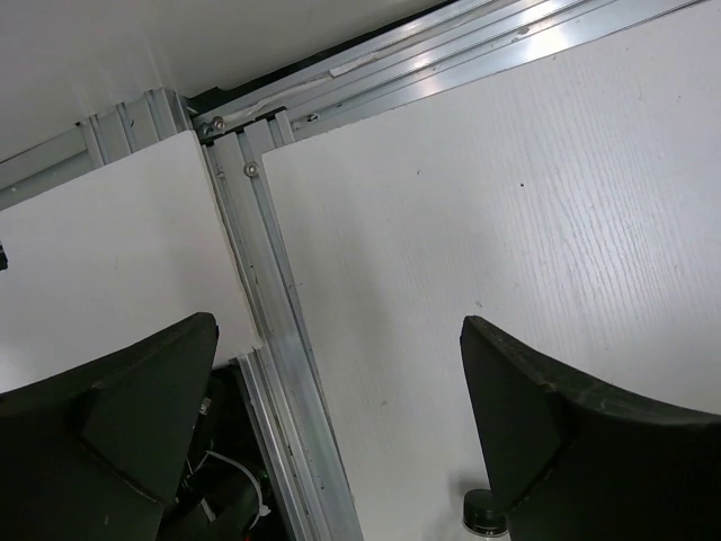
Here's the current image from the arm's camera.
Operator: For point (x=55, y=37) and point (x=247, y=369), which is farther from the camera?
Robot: point (x=247, y=369)
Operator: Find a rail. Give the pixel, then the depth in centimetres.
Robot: (x=276, y=338), 36.4cm
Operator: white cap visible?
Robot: nope
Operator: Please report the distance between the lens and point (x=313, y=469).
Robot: 37.1cm
